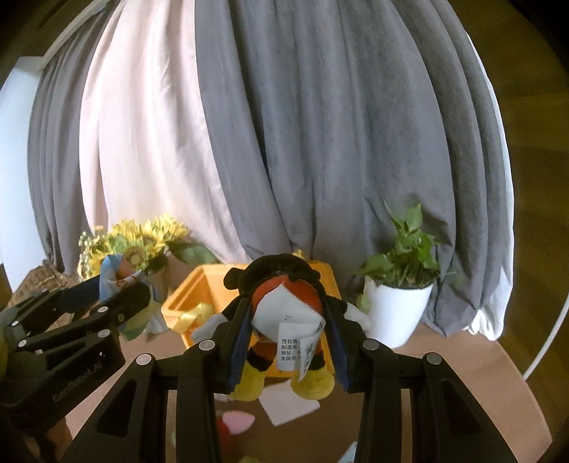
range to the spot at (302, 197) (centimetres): 46.7
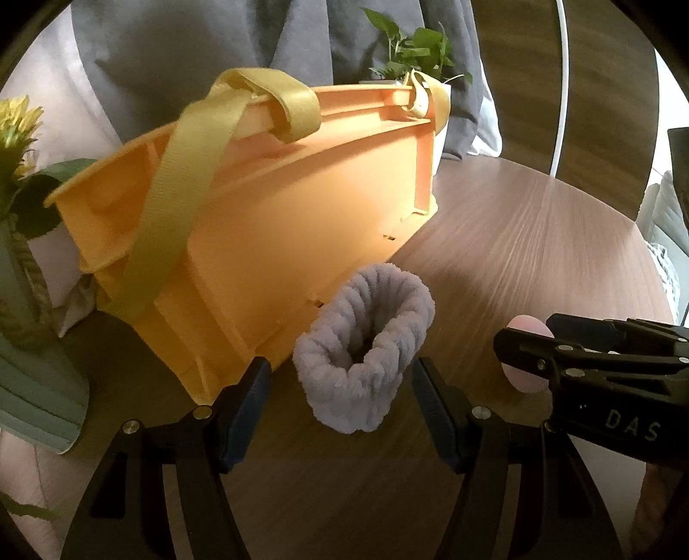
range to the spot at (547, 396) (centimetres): 12.3
